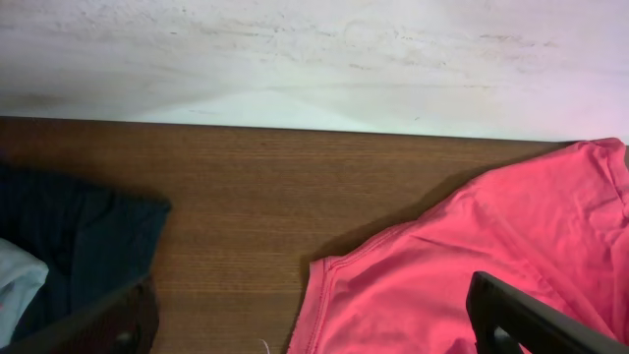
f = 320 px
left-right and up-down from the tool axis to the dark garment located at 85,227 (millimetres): left by 157, down by 55
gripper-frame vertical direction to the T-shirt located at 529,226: down
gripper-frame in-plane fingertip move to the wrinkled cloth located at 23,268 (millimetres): left by 181, down by 65
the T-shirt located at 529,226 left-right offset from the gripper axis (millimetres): right by 213
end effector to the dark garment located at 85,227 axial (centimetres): 10.9
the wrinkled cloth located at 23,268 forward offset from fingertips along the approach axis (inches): 3.2
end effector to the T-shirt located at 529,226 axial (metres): 0.191
